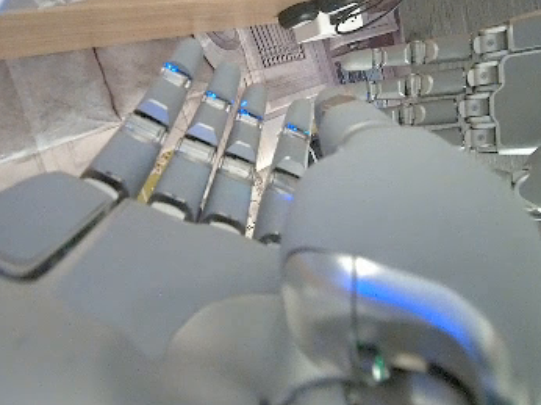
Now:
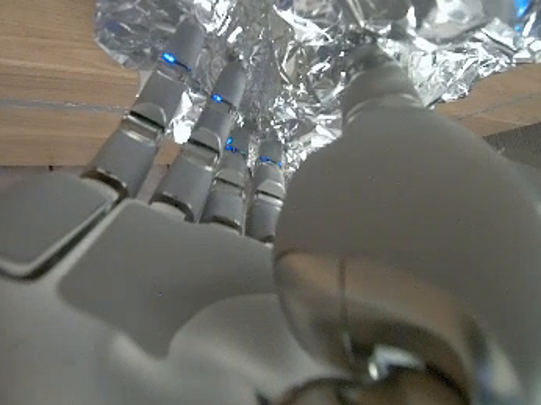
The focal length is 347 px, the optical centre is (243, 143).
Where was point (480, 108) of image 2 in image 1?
out of view
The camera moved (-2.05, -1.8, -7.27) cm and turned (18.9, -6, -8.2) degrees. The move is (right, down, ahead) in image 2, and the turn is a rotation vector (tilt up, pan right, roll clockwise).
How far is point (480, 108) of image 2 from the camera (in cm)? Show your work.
In image 1: out of view, so can't triangulate
Estimated depth ~ 49.3 cm
